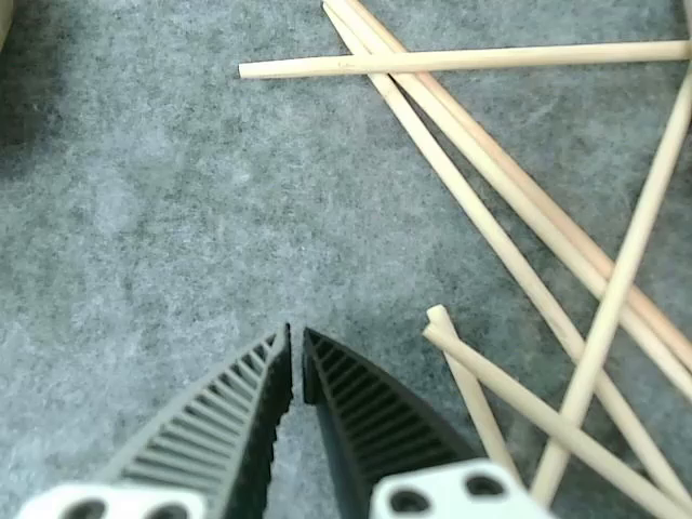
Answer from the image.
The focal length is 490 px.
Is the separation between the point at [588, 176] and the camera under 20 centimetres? Yes.
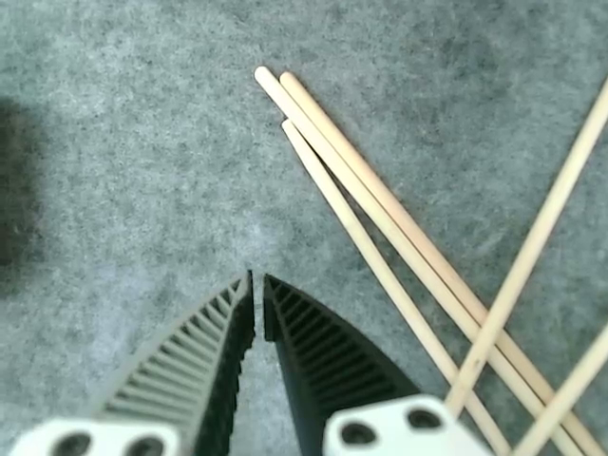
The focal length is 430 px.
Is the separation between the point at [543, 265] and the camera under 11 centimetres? No.
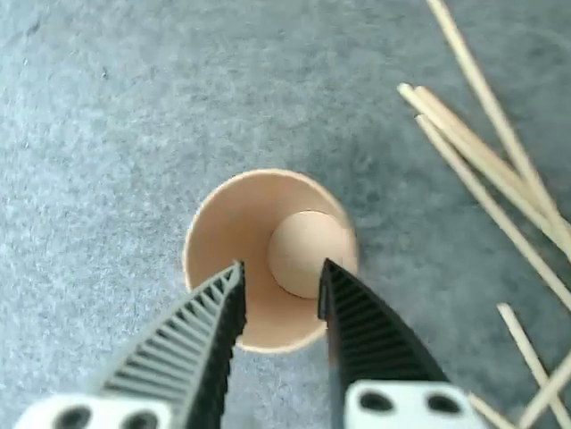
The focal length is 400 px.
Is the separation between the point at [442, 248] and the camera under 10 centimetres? No.
